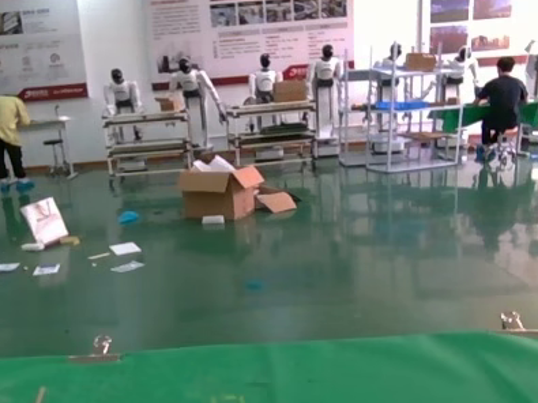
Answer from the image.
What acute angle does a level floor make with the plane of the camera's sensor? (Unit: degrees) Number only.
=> 78
